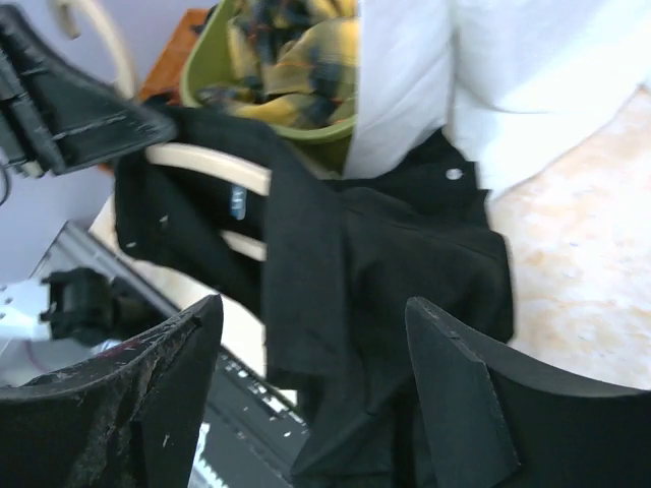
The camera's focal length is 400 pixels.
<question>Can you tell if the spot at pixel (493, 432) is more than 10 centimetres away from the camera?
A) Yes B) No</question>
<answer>B) No</answer>
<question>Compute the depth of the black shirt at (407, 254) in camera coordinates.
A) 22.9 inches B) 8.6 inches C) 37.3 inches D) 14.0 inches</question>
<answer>B) 8.6 inches</answer>
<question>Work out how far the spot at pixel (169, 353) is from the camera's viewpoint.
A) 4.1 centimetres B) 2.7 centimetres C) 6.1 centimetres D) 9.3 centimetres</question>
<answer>D) 9.3 centimetres</answer>
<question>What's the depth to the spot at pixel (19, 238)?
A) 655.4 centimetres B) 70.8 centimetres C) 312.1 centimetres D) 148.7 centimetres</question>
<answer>B) 70.8 centimetres</answer>
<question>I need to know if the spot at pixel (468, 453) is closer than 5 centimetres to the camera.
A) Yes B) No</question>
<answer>B) No</answer>
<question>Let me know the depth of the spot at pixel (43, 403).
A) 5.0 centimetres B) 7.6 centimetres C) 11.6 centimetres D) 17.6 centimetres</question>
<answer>A) 5.0 centimetres</answer>
